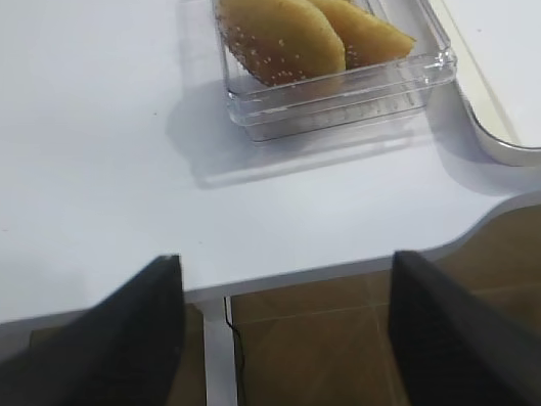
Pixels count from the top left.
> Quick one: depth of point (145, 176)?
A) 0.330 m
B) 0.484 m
A
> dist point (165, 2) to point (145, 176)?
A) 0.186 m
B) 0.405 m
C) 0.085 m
A
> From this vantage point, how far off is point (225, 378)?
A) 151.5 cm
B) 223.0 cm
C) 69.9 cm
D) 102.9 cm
D
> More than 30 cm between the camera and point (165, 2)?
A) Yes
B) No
A
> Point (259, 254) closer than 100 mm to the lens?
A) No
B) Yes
A
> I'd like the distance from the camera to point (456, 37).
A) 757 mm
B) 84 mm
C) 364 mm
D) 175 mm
C
